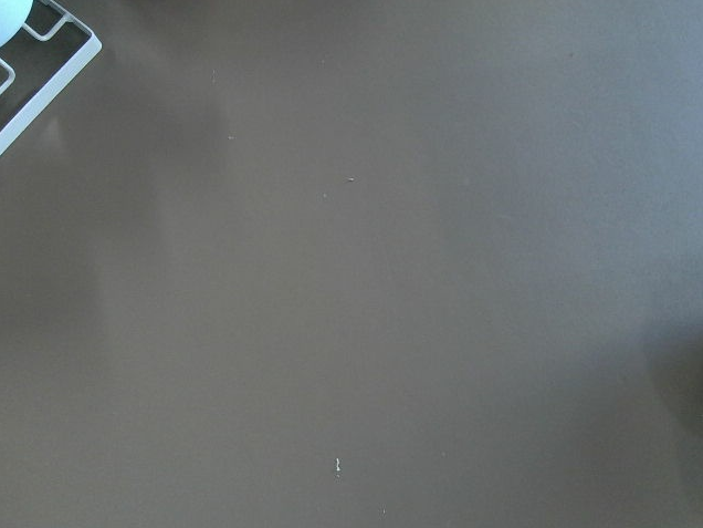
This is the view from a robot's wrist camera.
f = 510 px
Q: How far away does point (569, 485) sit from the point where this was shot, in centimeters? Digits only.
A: 33.7
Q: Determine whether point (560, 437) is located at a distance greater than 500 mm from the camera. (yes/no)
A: No.
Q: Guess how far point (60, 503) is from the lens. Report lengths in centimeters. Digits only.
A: 31.6
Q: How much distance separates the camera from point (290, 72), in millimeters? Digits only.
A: 374
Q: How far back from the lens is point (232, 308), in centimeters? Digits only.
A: 34.3
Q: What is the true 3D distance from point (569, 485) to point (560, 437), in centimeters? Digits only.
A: 3.1
